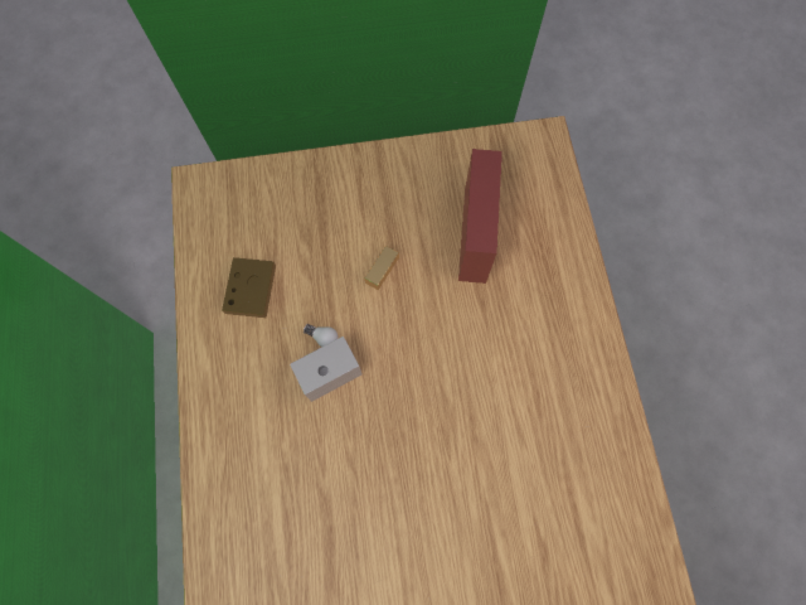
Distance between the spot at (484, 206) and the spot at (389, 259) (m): 0.144
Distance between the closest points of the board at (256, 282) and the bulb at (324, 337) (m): 0.056
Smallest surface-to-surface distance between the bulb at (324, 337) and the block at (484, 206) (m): 0.172
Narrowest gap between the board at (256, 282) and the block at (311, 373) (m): 0.084
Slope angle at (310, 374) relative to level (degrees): 0
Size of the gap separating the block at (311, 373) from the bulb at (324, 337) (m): 0.005
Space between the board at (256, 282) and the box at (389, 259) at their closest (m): 0.121
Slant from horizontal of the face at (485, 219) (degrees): 0
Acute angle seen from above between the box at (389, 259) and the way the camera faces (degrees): 32
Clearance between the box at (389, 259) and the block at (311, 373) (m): 0.084
